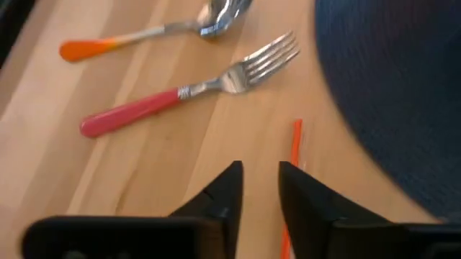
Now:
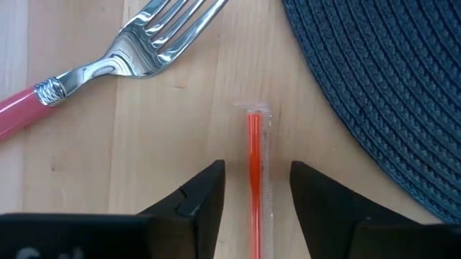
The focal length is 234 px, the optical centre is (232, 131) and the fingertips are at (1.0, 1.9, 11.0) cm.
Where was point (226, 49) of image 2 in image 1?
[286, 86]
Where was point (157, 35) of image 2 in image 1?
[250, 69]
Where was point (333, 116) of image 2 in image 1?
[347, 127]
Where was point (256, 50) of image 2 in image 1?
[302, 88]
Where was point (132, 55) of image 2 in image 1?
[232, 79]
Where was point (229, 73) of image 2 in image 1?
[285, 99]
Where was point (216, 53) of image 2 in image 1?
[280, 87]
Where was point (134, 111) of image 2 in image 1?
[224, 113]
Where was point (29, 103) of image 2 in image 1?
[170, 94]
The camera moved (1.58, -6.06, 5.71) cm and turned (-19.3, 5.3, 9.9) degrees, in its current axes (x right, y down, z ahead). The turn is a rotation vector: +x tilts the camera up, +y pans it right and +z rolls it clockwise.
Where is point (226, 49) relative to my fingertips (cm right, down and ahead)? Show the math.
Same point in image 1: (286, 86)
Lens distortion: small
Corrected for the turn = (286, 86) rotated by (19.3, -5.3, -9.9) degrees = (253, -12)
Parallax in y = -12 - 49 = -61 px
Pixels from centre = -12 - 131 = -143 px
Depth = (focal length × move down - pixels from centre × move ahead) / parallax = (234 × (-6.06) - (-143) × 5.71) / (-61) = (-1418.04 - (-816.53)) / (-61) = -601.51 / (-61) = 9.9 cm
Right of the camera = (x - centre x) × depth / focal length = (226 - 232) × 9.9 / 234 = -0.3 cm
Down from the camera = (y - centre y) × depth / focal length = (49 - 131) × 9.9 / 234 = -3.5 cm
Offset = (right, down, depth) - fingertips = (-0.3, -3.5, 9.9) - (1.0, 1.9, 11.0) = (-1.3, -5.4, -1.1) cm
Between the fingers? no
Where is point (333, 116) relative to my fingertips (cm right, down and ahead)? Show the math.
Same point in image 1: (347, 127)
Lens distortion: small
Corrected for the turn = (347, 127) rotated by (19.3, -5.3, -9.9) degrees = (320, 27)
Parallax in y = 27 - 116 = -89 px
Pixels from centre = 27 - 131 = -104 px
Depth = (focal length × move down - pixels from centre × move ahead) / parallax = (234 × (-6.06) - (-104) × 5.71) / (-89) = (-1418.04 - (-593.84)) / (-89) = -824.2 / (-89) = 9.3 cm
Right of the camera = (x - centre x) × depth / focal length = (333 - 232) × 9.3 / 234 = 4.0 cm
Down from the camera = (y - centre y) × depth / focal length = (116 - 131) × 9.3 / 234 = -0.6 cm
Offset = (right, down, depth) - fingertips = (4.0, -0.6, 9.3) - (1.0, 1.9, 11.0) = (3.0, -2.5, -1.7) cm
Between the fingers? no
